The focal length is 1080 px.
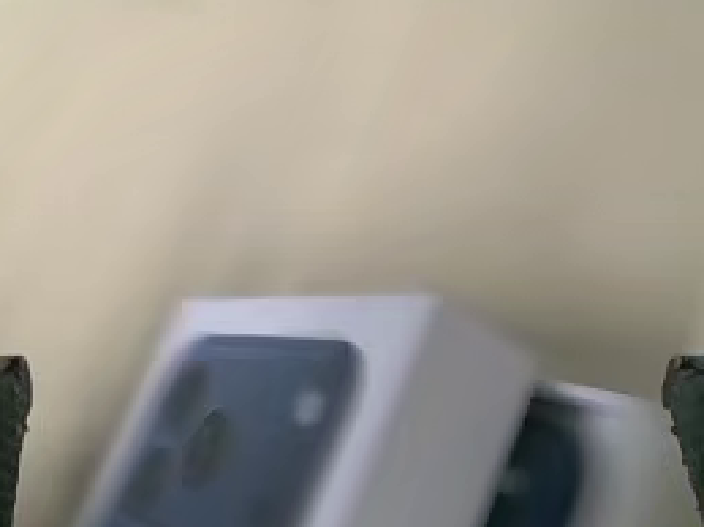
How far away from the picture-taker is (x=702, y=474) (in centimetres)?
10.0

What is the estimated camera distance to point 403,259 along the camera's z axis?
0.782 ft

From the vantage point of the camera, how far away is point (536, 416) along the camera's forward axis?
0.619 ft

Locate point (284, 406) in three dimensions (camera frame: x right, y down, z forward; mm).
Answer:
(-12, 25, 190)

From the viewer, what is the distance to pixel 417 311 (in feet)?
0.58

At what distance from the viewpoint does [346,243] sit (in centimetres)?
25.3

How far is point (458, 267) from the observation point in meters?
0.23

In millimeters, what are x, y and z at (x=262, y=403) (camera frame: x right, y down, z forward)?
(-16, 26, 194)

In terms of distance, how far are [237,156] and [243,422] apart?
117 millimetres

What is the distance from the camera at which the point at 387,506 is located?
16.7cm

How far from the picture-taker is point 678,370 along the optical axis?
0.11 m

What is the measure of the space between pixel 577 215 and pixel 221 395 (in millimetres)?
77

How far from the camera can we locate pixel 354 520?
0.16 meters

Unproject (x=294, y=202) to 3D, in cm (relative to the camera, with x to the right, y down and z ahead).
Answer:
(-1.5, -1.5, 27.2)
